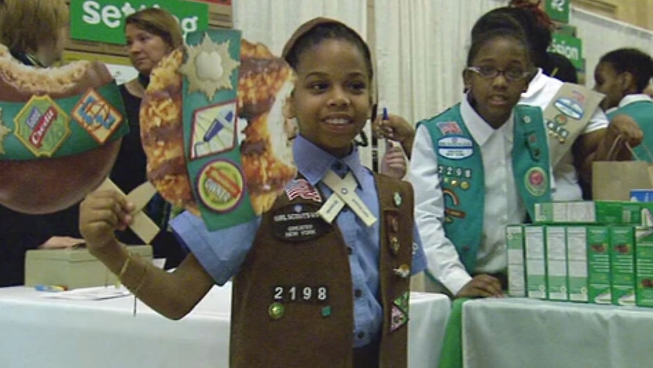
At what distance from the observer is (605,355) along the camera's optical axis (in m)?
1.85

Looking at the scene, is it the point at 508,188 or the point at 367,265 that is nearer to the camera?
the point at 367,265

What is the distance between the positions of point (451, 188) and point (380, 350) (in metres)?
0.88

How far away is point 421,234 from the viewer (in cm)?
206

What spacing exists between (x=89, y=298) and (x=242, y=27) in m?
3.18

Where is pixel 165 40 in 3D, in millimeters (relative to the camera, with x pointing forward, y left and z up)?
(1662, 305, 271)

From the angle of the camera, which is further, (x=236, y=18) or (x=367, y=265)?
(x=236, y=18)

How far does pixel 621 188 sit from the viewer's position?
2067mm

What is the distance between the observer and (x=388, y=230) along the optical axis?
1322 millimetres

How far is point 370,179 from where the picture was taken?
1368 mm

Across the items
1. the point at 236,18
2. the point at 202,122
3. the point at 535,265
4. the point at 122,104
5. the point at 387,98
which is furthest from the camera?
the point at 387,98

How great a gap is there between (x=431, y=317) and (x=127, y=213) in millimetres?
1035

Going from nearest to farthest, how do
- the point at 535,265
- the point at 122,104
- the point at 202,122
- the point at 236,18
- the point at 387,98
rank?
the point at 202,122
the point at 122,104
the point at 535,265
the point at 236,18
the point at 387,98

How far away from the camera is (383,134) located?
2343 millimetres

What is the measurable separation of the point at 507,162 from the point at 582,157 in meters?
0.33

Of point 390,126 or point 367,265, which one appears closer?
point 367,265

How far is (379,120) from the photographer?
7.92ft

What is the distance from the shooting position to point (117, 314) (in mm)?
1877

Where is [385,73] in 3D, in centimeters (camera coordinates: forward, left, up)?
(591, -40, 75)

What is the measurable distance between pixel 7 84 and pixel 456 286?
110 cm

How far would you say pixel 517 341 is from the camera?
1.98 meters

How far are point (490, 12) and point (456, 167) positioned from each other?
479 mm

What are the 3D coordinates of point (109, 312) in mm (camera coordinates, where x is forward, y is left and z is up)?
(1893, 463, -275)
